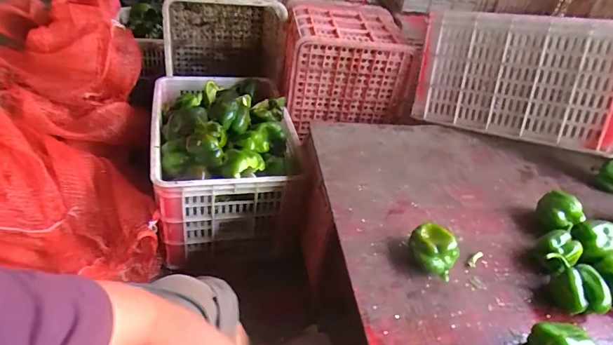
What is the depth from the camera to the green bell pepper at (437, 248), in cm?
70.4
